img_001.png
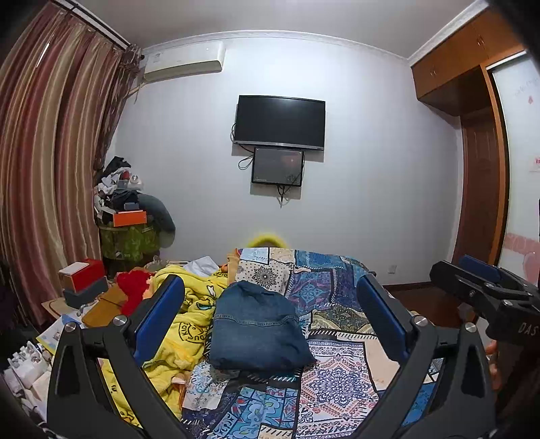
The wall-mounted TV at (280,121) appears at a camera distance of 1520 millimeters.
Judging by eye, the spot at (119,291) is 642 millimeters from the camera.
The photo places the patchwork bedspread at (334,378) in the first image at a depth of 339 millimeters.
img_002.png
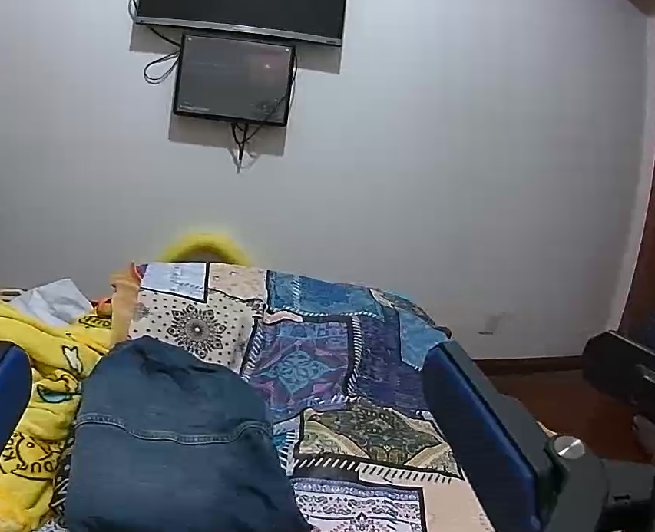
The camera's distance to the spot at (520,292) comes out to 2033 millimeters.
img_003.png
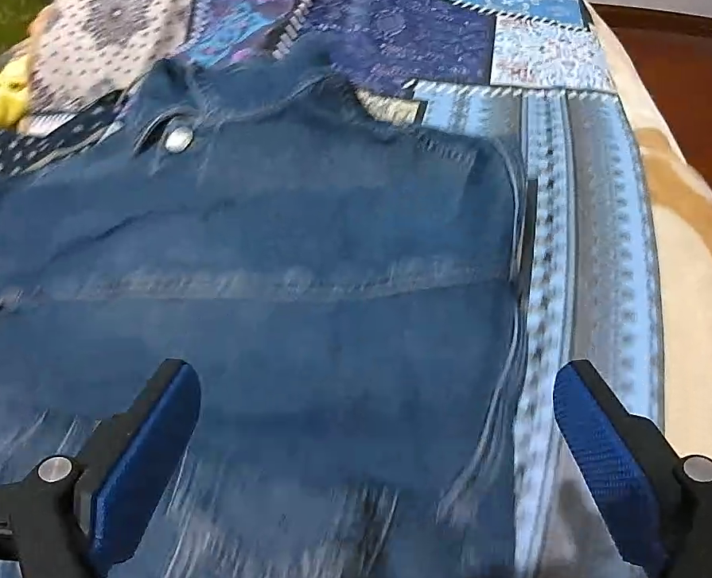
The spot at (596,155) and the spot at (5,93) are 694 millimeters apart.
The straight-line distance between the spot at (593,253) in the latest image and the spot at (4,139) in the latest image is 616 millimeters.
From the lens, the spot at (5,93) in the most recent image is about 498 millimeters away.
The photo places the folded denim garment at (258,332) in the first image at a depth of 445 millimeters.
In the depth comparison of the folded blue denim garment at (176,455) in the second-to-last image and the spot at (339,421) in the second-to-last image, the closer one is the folded blue denim garment at (176,455) in the second-to-last image.
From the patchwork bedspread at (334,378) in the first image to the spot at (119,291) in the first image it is 818 millimeters.
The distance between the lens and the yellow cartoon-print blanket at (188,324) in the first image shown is 493 millimeters.
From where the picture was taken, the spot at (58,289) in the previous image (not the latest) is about 1004 millimeters away.
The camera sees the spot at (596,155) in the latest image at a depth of 312 millimeters.
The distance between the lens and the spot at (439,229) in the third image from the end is 1683 millimeters.
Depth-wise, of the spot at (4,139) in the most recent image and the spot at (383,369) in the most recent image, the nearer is the spot at (383,369) in the most recent image.
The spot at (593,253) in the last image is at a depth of 267 millimeters.
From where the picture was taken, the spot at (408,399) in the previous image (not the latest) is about 804 millimeters away.
